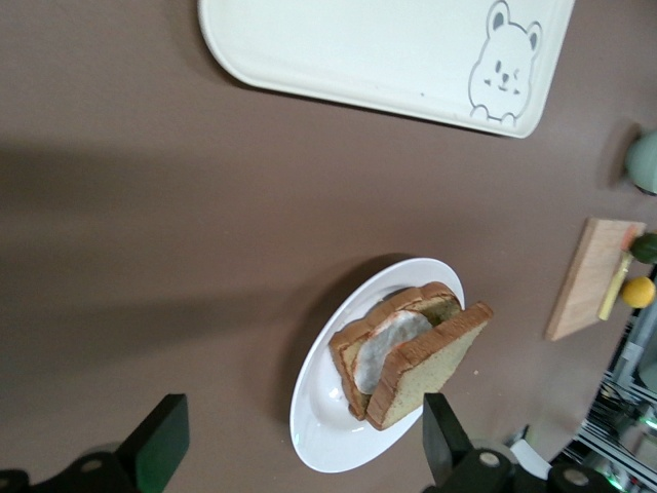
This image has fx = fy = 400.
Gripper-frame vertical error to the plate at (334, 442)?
down by 13.9 centimeters
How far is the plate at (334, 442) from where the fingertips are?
24.6 centimeters
